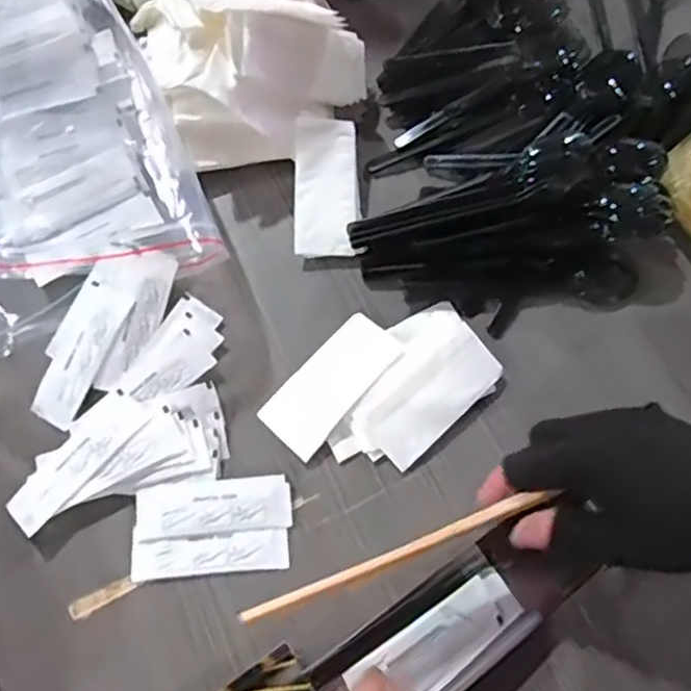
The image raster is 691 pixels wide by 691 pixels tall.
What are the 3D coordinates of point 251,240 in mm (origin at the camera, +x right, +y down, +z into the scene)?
(-68, -77, 493)

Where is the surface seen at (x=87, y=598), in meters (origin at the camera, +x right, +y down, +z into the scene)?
(-0.150, 0.145, 0.423)

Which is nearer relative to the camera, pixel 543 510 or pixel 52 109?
pixel 543 510

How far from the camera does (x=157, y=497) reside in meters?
0.43

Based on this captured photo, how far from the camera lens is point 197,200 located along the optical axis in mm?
422

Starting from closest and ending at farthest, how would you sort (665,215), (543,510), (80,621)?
(543,510) → (80,621) → (665,215)

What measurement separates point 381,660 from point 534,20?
0.48 metres

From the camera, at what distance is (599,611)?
0.43 meters

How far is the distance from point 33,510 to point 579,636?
0.33 m

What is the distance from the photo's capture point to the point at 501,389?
46.8 centimetres

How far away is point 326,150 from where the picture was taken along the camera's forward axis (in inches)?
19.00

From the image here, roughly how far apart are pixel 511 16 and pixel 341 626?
46.2cm

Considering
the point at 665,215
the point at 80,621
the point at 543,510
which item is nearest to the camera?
the point at 543,510

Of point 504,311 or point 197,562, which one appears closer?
point 197,562

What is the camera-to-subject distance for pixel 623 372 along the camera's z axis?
46.1 cm

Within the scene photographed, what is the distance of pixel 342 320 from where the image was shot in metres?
0.48

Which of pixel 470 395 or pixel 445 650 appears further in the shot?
pixel 470 395

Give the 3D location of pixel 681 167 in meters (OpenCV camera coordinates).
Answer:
(0.237, -0.126, 0.474)

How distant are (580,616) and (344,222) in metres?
0.29

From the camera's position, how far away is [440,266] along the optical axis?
18.89 inches

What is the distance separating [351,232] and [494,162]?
12.4cm

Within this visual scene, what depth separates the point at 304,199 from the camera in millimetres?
479

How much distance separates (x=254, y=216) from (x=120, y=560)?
240mm
